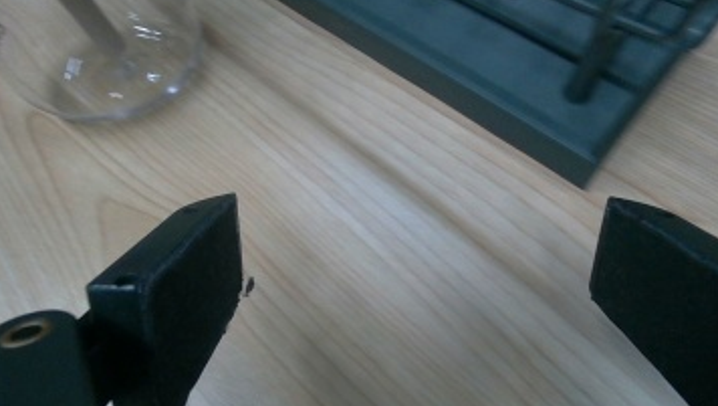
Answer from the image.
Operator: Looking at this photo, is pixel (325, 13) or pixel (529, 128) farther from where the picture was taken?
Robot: pixel (325, 13)
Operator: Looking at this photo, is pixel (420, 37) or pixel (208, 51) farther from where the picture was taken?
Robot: pixel (208, 51)
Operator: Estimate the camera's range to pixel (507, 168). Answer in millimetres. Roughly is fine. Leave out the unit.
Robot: 149
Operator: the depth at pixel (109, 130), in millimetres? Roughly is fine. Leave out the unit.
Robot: 168
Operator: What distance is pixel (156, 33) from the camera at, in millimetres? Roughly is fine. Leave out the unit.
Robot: 170
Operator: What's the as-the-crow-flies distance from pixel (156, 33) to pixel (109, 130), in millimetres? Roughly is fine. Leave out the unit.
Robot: 41
